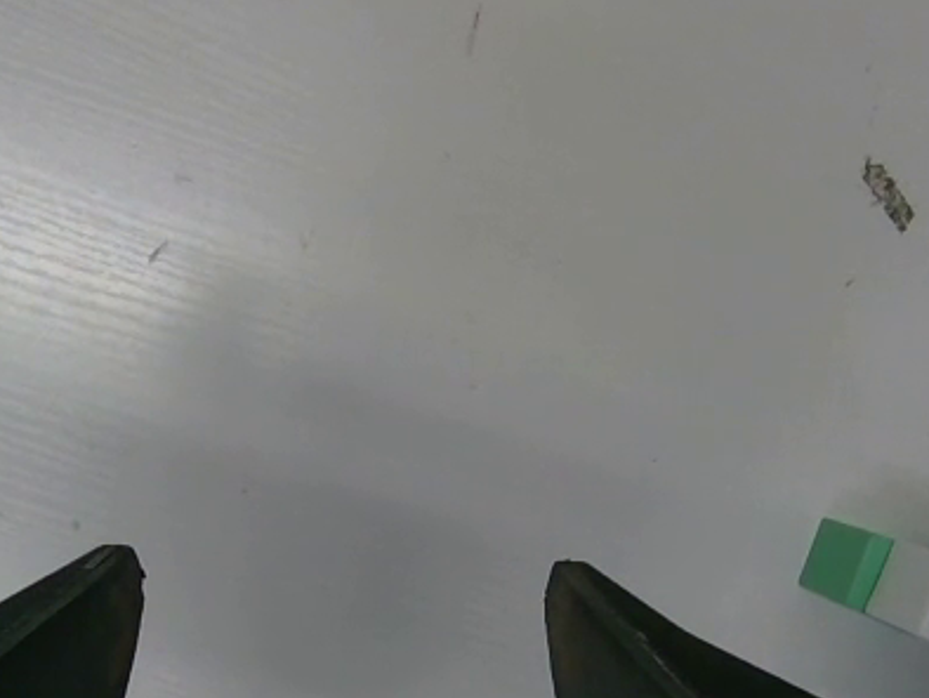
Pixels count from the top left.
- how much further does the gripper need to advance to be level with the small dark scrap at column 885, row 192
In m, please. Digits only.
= 0.23
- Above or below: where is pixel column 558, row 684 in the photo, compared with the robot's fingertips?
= below
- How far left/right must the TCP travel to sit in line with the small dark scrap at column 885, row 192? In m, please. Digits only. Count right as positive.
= 0.20
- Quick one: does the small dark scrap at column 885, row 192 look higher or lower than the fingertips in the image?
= higher
